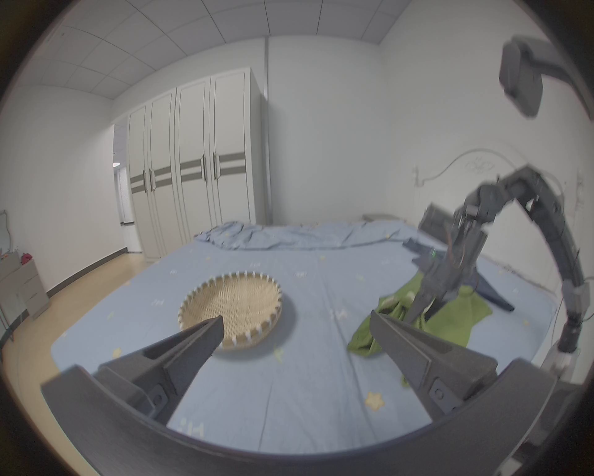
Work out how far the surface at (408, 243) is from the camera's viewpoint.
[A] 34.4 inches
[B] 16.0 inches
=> [A]
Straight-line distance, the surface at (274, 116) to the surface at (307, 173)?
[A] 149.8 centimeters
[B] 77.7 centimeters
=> [B]
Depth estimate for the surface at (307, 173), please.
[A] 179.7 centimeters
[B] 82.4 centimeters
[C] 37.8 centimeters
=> [A]
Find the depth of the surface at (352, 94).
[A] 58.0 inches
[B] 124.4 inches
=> [A]
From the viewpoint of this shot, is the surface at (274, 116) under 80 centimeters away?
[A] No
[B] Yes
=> [A]
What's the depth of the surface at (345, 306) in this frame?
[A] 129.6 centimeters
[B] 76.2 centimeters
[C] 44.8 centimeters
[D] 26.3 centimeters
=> [C]
